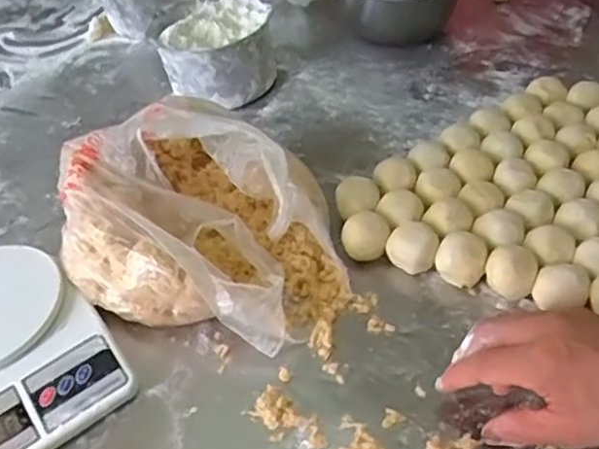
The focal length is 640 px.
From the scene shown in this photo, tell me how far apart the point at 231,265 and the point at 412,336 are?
17.7 cm

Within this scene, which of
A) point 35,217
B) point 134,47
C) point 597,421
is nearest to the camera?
point 597,421

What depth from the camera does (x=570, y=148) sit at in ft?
1.985

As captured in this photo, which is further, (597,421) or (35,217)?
(35,217)

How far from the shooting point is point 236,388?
0.514 m

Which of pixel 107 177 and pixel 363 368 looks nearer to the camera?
pixel 363 368

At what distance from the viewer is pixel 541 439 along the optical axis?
40.6cm

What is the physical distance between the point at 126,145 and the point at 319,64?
0.365m

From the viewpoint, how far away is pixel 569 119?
62.5cm

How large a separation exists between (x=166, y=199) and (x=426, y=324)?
0.247 m

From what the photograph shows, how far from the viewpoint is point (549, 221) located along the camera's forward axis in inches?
21.70

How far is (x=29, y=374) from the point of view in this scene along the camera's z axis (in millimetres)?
521

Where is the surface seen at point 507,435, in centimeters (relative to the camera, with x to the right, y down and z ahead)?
(13.7, 13.9, 41.9)

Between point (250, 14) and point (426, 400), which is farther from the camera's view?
point (250, 14)

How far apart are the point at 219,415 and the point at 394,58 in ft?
1.700

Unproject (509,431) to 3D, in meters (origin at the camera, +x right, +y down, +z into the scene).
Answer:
(0.137, 0.135, 0.416)

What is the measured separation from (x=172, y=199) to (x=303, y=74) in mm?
342

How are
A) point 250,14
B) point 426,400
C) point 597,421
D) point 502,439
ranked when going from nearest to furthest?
point 597,421, point 502,439, point 426,400, point 250,14

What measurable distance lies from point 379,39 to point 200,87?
0.243 meters

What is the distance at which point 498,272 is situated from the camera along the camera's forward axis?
52.4 cm

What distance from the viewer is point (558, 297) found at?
1.635ft

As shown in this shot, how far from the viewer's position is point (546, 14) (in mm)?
824

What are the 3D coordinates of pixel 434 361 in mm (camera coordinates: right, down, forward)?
(107, 108, 505)
